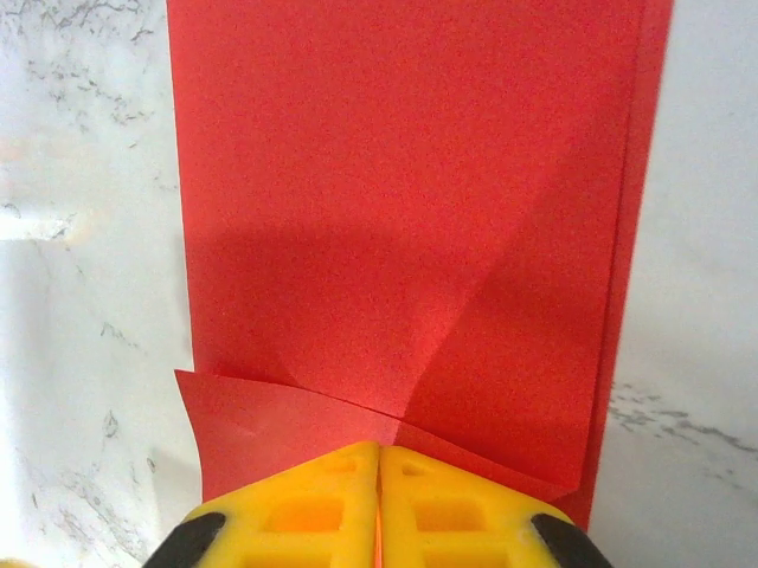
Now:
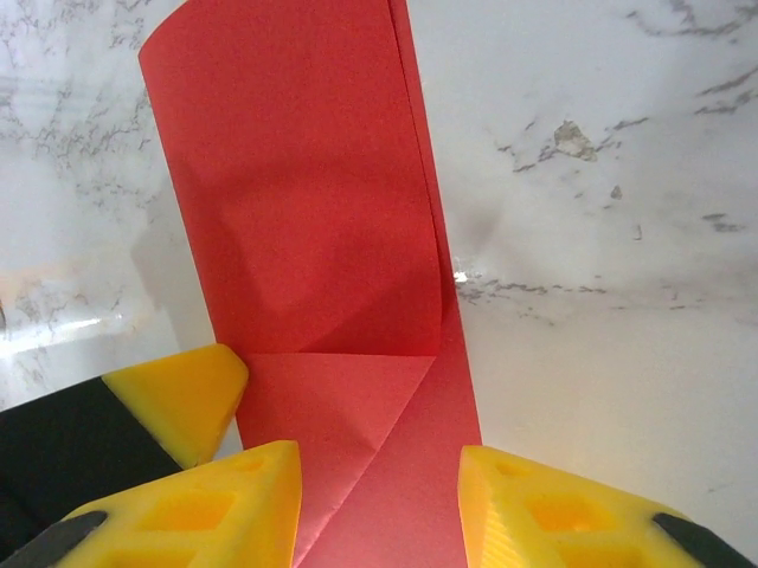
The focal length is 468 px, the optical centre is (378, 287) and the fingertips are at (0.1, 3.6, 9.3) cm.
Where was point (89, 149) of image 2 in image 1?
[55, 17]
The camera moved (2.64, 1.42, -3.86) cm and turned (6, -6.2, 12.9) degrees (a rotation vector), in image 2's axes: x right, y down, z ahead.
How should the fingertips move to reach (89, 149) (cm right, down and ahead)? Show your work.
Match in image 1: (55, 17)
Lens distortion: small
With the camera's turn undone = (55, 17) rotated by (-6, 6.2, -12.9) degrees = (96, 157)
Shift in y = 157 - 149 = 8 px, too small to triangulate
Depth: about 19.5 cm
Right of the camera: about -12.2 cm
Down from the camera: about -5.8 cm
Offset = (right, down, depth) - fingertips = (-12.2, -5.8, 19.5) - (0.1, 3.6, 9.3) = (-12.3, -9.4, 10.2) cm
Would closing now pinch that exact spot? no
